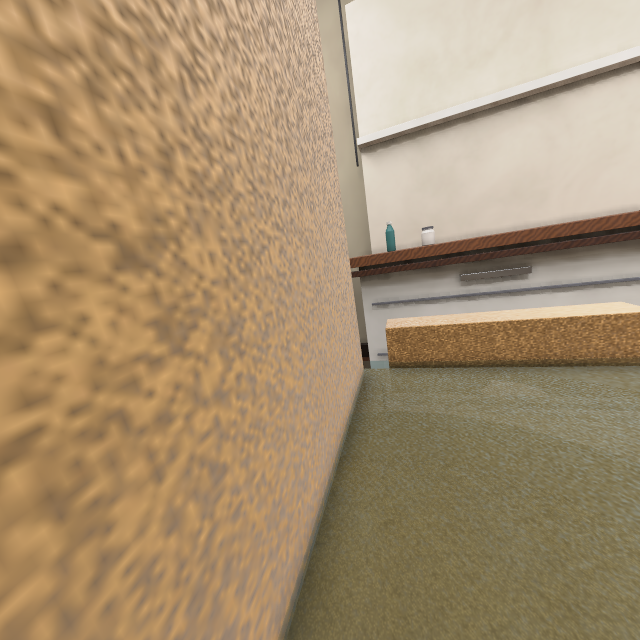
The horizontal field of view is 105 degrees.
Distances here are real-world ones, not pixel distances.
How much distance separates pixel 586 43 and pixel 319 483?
2.214 metres

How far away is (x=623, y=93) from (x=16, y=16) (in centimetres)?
219.7

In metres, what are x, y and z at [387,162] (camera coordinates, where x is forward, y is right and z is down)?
(1.585, 0.436, -1.018)

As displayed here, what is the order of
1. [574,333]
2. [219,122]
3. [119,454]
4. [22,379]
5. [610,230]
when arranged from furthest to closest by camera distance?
[610,230]
[574,333]
[219,122]
[119,454]
[22,379]

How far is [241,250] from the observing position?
171mm

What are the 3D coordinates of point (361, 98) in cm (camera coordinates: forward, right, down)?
(153.5, 26.0, -138.6)

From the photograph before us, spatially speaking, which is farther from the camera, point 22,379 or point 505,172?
point 505,172

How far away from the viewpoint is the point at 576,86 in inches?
49.06

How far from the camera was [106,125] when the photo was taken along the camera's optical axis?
0.096 metres

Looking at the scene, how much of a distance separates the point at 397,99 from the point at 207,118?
6.161 ft

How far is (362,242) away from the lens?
1.982 metres

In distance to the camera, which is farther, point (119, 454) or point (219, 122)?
point (219, 122)

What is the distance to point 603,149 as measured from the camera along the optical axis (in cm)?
127.7

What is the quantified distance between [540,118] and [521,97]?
15.2 centimetres

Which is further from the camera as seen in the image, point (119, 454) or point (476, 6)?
point (476, 6)

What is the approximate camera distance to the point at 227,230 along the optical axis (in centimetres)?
15.8

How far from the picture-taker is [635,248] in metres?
0.986

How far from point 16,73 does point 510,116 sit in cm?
200.6

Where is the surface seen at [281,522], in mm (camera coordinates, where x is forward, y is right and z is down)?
(192, -30, 159)

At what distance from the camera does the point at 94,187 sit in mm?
90

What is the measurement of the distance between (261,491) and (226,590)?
0.048m

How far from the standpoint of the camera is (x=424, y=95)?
56.61 inches

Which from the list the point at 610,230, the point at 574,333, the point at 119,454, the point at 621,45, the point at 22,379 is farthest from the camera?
the point at 621,45
